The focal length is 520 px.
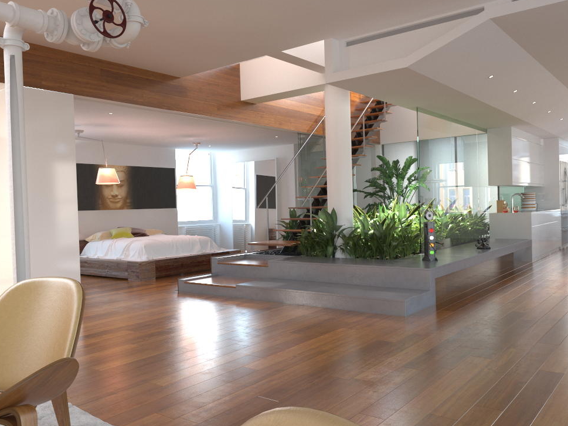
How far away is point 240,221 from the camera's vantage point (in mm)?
11747

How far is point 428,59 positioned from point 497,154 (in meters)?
4.81

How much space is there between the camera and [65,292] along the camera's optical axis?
92.3 inches

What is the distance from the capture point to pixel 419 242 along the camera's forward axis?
6.98 metres

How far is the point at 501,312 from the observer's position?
4791mm

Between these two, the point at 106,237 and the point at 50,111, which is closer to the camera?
the point at 50,111

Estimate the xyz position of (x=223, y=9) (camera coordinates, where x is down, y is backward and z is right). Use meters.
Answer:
(-1.71, -4.38, -0.51)

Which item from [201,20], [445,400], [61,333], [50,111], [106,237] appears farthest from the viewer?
[106,237]

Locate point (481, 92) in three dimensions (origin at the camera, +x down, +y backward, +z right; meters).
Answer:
(-1.42, -6.13, 2.32)

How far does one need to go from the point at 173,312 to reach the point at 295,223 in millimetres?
3369

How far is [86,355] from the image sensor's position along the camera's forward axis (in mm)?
3740

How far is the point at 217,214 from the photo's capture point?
12.4 meters

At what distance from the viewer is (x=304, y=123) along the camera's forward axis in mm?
8717

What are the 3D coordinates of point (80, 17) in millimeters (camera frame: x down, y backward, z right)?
(-1251, -3327, -1300)

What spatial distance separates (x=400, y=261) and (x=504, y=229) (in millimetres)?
3811

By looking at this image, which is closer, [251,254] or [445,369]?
[445,369]

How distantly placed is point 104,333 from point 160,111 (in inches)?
124

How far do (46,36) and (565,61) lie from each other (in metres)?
5.21

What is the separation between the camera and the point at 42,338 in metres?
2.26

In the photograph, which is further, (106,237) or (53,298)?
(106,237)

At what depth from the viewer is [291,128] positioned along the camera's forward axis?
841cm

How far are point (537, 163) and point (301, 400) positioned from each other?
30.1 feet

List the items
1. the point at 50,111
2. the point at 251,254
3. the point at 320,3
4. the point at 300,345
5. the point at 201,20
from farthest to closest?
1. the point at 251,254
2. the point at 50,111
3. the point at 201,20
4. the point at 320,3
5. the point at 300,345
